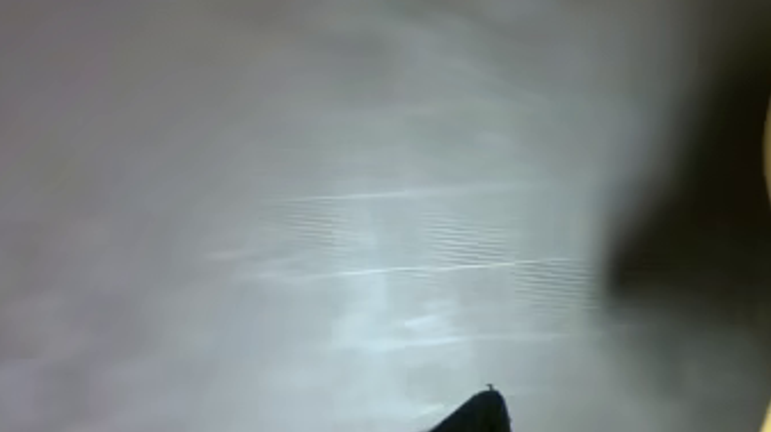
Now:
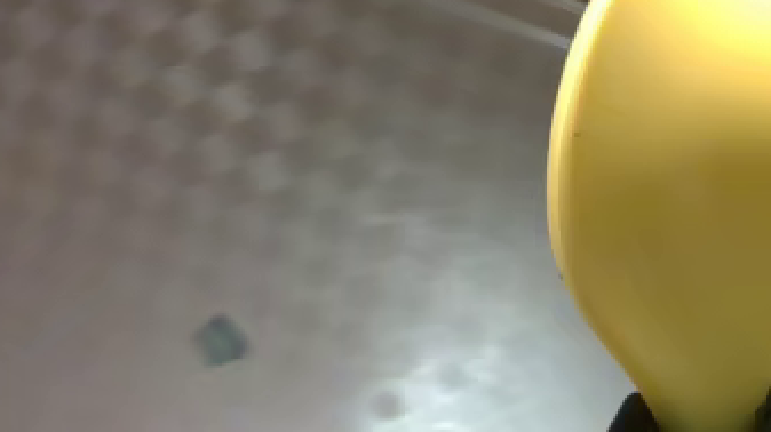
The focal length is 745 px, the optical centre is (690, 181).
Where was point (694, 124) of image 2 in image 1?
moved
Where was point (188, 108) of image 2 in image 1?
[484, 18]
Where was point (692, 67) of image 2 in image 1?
moved
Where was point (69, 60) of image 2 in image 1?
out of view
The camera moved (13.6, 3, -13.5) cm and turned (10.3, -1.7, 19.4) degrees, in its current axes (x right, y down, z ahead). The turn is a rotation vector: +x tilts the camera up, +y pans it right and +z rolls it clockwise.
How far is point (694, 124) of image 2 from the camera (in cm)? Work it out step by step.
Same point in image 1: it moved, so can't triangulate
Depth ≈ 8.5 cm
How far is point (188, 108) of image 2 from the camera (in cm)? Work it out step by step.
Same point in image 1: (484, 18)
Lens distortion: small
Without the rotation = (484, 18) rotated by (-10.3, 1.7, -19.4) degrees = (491, 224)
Disparity in x = 491 - 188 = 303 px
Pixels from centre = 491 - 690 = -199 px
Depth = (focal length * move right - pixels from centre * move ahead) / disparity = (745 * 13.6 - (-199) * (-13.5)) / 303 = (10132 - 2686.5) / 303 = 7445.5 / 303 = 24.6 cm
